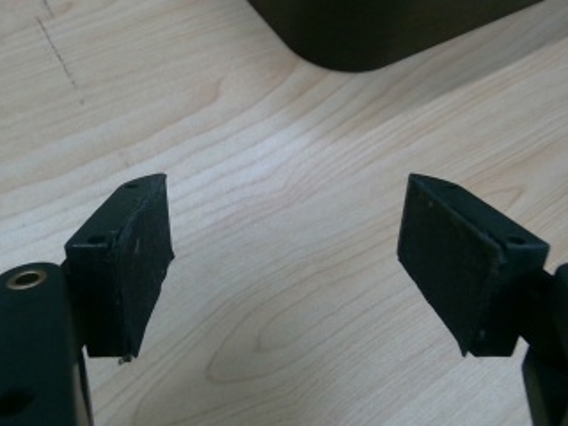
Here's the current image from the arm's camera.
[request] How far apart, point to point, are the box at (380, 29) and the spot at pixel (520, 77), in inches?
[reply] 4.1 inches
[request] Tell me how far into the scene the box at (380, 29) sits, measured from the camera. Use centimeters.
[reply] 19.5 centimeters
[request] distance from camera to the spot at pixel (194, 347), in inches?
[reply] 5.7 inches
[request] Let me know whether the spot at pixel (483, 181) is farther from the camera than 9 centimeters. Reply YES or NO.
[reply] YES
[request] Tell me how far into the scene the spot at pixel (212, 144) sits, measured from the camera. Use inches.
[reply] 7.3 inches
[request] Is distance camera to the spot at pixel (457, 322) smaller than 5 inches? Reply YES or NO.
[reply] YES
